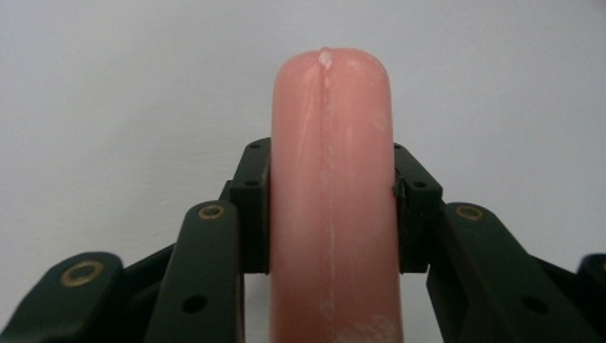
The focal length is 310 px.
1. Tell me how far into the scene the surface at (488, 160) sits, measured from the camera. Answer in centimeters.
roughly 15.6cm
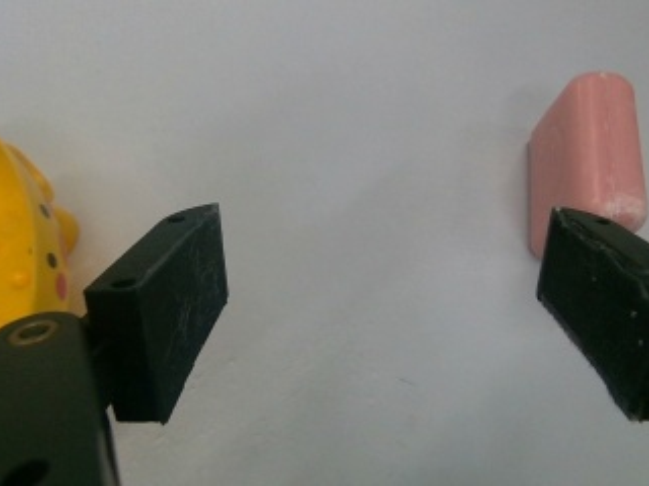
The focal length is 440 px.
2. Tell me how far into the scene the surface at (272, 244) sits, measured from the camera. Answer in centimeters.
roughly 21.5cm
